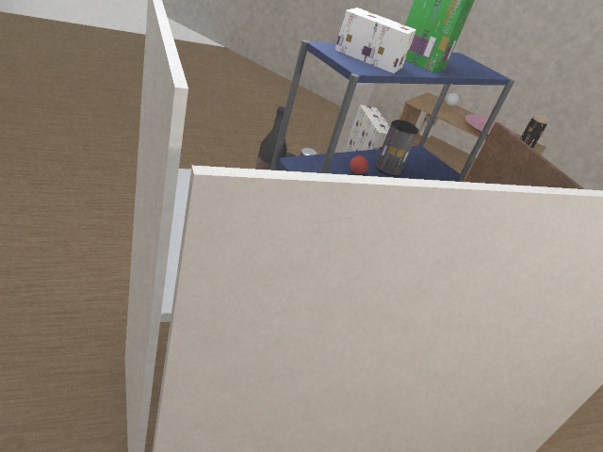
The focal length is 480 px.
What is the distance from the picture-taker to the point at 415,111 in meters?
2.515

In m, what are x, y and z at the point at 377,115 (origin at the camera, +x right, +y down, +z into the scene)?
(0.219, -0.320, 1.400)

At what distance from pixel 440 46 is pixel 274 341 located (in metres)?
0.670

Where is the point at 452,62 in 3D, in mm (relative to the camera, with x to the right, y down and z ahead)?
(354, -382, 1132)

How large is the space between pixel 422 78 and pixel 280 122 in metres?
0.455

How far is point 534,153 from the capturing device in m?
1.618

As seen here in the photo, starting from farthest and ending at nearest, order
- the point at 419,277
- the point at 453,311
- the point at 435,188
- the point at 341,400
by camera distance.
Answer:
1. the point at 341,400
2. the point at 453,311
3. the point at 419,277
4. the point at 435,188

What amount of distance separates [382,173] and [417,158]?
179 mm

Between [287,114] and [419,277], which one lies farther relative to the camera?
[287,114]

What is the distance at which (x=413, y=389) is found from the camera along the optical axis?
3.522ft

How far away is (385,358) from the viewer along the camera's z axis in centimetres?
95.5

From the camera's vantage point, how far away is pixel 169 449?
928 millimetres

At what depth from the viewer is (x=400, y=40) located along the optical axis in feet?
2.947

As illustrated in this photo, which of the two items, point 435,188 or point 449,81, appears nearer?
point 435,188

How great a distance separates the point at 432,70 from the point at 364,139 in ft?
1.297

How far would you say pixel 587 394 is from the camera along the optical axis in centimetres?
142.4

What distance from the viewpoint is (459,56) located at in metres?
1.200

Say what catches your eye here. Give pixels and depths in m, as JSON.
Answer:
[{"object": "can", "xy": [396, 147], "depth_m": 1.140}, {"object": "box", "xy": [374, 40], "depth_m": 0.918}, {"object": "ball", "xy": [359, 165], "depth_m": 1.119}]
